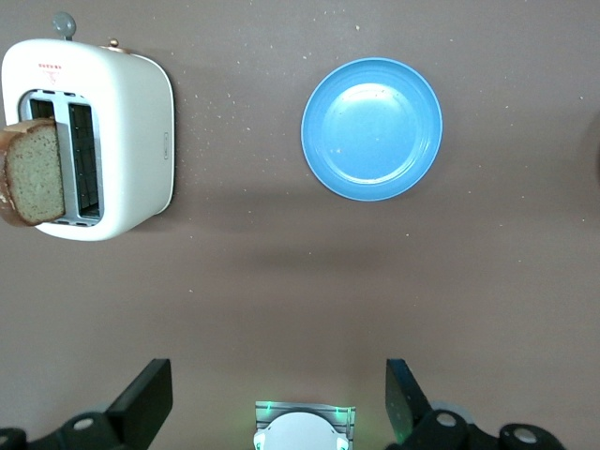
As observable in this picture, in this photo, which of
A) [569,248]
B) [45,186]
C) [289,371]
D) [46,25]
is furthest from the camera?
[289,371]

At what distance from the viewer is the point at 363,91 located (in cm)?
51.2

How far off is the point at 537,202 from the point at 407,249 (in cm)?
21.2

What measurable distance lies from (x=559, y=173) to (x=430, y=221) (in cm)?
20.1

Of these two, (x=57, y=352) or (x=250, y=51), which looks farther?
(x=57, y=352)

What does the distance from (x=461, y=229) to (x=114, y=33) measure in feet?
1.948

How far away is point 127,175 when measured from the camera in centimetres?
42.2

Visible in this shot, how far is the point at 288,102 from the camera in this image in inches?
20.86

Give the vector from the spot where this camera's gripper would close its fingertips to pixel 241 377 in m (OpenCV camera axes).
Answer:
(-0.108, 0.220, 0.525)

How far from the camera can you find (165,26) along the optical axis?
1.651ft

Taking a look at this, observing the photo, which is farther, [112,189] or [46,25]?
[46,25]

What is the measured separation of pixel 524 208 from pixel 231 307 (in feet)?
1.676

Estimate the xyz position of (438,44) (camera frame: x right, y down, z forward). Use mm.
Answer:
(187, -255, 499)

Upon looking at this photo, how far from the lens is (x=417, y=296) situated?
0.621m

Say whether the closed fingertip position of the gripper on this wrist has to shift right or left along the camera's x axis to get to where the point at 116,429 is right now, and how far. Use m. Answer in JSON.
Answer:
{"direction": "left", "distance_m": 0.047}

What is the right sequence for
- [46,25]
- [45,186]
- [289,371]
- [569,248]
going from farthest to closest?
[289,371], [569,248], [46,25], [45,186]

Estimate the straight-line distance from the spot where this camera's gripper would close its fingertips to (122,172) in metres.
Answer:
0.341

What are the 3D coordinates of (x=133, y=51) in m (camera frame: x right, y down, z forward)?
(-0.243, -0.255, 0.515)

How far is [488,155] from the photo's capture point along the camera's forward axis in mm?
542

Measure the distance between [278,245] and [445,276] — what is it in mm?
284

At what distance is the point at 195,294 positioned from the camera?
2.090ft

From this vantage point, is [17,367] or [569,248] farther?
[17,367]

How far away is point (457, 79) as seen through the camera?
51.1 cm

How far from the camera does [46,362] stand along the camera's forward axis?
696 mm

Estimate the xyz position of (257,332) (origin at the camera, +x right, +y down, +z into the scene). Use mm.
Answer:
(-83, 187, 656)

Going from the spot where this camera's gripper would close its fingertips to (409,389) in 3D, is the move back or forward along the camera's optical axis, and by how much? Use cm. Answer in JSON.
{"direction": "back", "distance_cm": 4.2}

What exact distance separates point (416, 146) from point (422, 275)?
21.5cm
